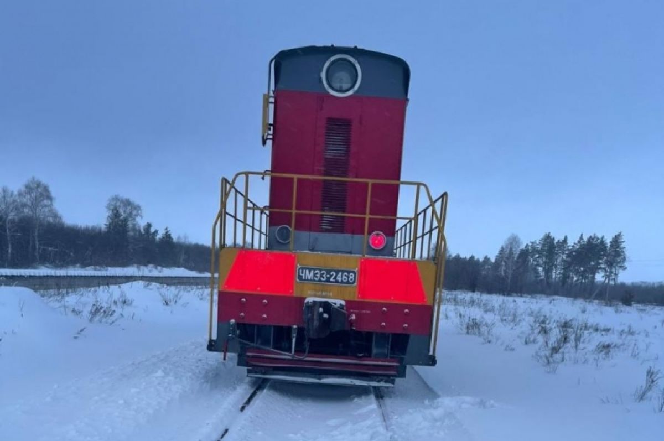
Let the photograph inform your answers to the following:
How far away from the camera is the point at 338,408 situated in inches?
199

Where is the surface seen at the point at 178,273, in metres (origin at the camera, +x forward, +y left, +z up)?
(47.25, 15.87, -5.43)

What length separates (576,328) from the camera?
1209cm

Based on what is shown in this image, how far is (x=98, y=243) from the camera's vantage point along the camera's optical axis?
49031mm

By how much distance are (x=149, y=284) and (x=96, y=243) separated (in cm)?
3502

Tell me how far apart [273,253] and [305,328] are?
0.89m

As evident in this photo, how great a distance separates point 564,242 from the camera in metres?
72.1

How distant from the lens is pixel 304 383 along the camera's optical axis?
19.9 feet

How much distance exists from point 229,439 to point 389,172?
4.00 m

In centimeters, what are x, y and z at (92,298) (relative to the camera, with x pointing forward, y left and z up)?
(1279, 671, -218)

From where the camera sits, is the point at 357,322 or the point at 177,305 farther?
the point at 177,305

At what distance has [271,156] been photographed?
21.4 feet

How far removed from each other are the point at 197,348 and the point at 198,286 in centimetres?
1989

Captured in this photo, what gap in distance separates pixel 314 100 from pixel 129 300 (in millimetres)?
9606

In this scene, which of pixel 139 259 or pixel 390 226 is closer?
pixel 390 226

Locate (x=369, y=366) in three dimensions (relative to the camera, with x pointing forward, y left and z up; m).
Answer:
(5.20, -0.42, -1.66)

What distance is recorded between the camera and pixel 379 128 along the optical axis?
6387mm

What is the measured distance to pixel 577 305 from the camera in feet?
99.7

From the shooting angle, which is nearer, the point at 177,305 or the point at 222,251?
the point at 222,251

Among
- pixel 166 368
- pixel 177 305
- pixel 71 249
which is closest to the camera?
pixel 166 368

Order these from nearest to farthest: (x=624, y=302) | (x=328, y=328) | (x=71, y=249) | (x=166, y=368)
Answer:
(x=328, y=328) → (x=166, y=368) → (x=624, y=302) → (x=71, y=249)

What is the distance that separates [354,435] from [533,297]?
4132 cm

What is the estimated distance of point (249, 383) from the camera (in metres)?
5.70
